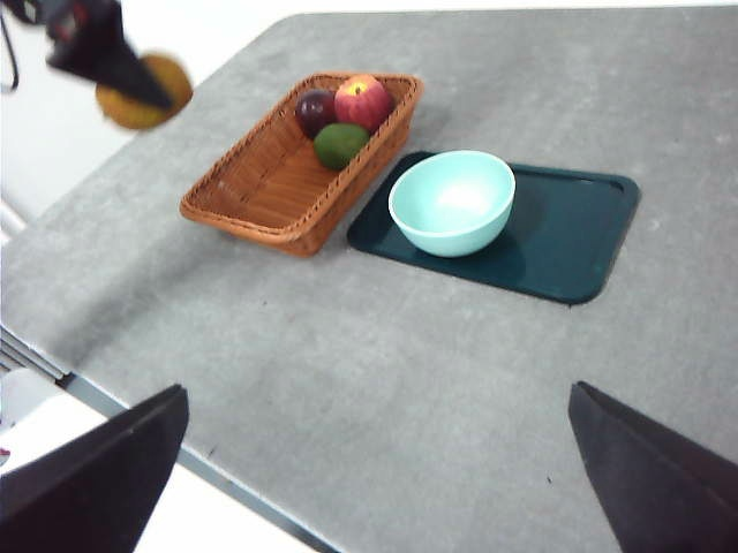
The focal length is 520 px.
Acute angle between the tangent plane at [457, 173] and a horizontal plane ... 62°
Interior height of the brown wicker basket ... 2.2in
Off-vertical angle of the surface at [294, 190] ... 89°
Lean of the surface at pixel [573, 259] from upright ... 88°
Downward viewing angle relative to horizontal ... 46°
